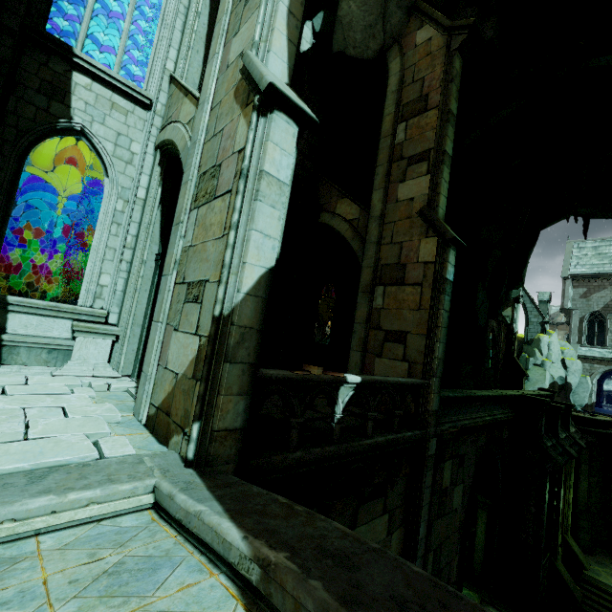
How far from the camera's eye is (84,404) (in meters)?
5.16

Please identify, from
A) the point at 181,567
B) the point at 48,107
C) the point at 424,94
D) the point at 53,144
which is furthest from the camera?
the point at 53,144

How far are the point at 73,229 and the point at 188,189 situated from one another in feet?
40.1

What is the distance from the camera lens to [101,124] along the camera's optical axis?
26.2 ft

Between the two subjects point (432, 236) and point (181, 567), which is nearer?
point (181, 567)

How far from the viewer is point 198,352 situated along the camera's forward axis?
419cm

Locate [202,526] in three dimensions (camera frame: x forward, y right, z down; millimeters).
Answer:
(2475, -839, 1782)

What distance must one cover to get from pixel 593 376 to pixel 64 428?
47693 millimetres

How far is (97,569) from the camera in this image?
228 cm

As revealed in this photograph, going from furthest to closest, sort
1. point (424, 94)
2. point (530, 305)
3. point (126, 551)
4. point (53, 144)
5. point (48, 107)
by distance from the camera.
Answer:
point (530, 305), point (53, 144), point (424, 94), point (48, 107), point (126, 551)

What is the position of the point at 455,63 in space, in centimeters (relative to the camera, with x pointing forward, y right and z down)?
(895, 438, -709)

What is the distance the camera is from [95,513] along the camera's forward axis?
9.42ft

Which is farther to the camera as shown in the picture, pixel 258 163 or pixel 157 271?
pixel 157 271

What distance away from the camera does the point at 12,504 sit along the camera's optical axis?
2594mm

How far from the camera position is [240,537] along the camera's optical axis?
7.11 ft

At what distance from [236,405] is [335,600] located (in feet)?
8.31

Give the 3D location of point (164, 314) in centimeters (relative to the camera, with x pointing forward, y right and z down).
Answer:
(527, -243, 14)

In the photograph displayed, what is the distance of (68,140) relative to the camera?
13930mm

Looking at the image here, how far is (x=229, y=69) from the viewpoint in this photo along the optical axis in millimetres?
5383

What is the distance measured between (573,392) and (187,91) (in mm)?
43970

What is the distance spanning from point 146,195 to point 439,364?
358 inches

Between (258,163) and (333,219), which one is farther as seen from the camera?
(333,219)

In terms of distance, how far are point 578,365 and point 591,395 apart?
4.72 m
